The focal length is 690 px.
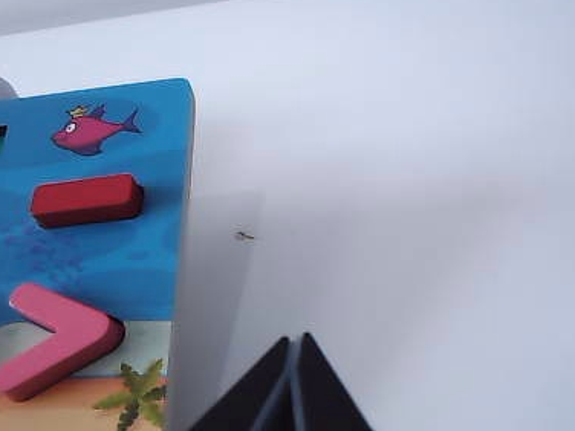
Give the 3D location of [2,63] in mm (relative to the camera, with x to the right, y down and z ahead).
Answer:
(-196, -105, 501)

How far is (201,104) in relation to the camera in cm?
39.3

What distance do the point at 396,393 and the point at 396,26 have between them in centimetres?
28.2

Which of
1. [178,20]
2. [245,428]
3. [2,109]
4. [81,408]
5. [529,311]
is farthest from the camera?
[178,20]

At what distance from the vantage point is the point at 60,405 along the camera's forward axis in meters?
0.194

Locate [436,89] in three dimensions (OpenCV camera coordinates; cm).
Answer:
(7.8, -6.6, 36.0)

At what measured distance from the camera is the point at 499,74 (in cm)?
36.1

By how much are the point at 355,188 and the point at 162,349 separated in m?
0.131

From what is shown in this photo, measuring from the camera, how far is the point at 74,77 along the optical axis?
18.06 inches

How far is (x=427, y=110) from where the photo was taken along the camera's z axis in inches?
13.53

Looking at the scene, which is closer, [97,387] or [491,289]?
[97,387]

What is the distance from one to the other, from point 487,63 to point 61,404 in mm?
280

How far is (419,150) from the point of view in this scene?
31.5cm

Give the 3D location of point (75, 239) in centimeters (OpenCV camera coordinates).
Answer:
(-6.6, 0.8, 22.3)

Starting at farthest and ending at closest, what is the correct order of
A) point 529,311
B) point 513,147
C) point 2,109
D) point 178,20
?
point 178,20 → point 513,147 → point 2,109 → point 529,311

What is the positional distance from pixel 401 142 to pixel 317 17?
17.4 centimetres

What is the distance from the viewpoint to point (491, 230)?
0.863 feet

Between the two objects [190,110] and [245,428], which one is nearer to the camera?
[245,428]

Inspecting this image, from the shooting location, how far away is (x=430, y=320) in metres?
0.232

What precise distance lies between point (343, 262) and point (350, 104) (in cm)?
12.4

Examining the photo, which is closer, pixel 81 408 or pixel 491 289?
pixel 81 408

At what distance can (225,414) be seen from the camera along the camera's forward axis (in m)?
0.089

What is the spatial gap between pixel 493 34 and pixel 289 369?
0.345m
